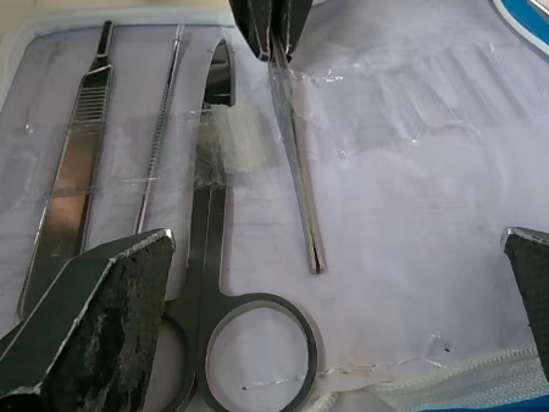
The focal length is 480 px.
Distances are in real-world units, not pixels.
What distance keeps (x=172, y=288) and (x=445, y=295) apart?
5.7cm

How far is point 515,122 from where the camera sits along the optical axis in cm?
12.1

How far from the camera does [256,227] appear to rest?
4.32 inches

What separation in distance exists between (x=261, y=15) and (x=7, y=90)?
0.268ft

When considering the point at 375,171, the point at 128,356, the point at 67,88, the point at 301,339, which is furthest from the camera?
the point at 67,88

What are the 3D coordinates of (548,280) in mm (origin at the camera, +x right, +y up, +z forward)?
(49, -13, 83)

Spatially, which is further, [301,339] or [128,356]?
[301,339]

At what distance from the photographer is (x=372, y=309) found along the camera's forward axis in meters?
0.095

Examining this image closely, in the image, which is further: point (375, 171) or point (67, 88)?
point (67, 88)

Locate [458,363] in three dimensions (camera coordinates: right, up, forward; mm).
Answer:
(34, -29, 86)

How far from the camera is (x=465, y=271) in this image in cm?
9.8

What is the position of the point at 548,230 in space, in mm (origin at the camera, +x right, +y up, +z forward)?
(59, -5, 100)

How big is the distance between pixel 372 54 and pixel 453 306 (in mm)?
87

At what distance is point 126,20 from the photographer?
16.8 cm

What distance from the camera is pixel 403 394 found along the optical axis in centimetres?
8.3

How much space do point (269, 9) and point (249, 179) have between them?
0.167 feet

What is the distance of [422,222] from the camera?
4.20 inches

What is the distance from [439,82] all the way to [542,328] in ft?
0.252

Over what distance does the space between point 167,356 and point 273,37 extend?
0.313 feet

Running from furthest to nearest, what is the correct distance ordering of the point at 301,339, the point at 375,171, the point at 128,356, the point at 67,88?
the point at 67,88
the point at 375,171
the point at 301,339
the point at 128,356

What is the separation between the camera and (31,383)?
0.055m

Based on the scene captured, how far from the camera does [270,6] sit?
13.3 centimetres

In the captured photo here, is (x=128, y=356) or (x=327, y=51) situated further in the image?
(x=327, y=51)
